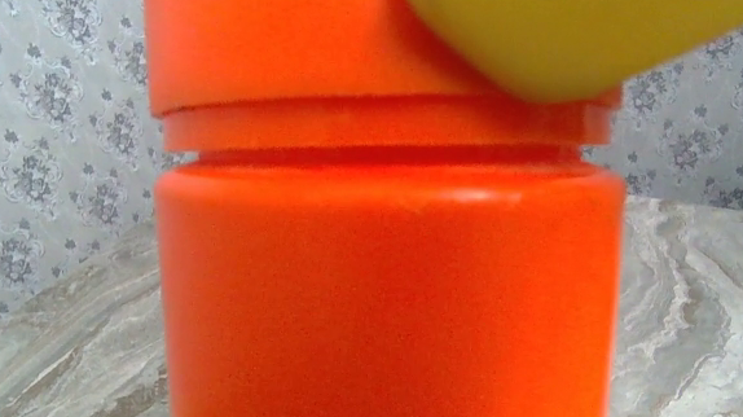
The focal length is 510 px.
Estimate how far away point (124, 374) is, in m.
0.424
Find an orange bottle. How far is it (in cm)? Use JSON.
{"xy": [390, 233], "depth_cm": 4.2}
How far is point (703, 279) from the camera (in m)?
0.461
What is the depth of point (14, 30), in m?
0.483
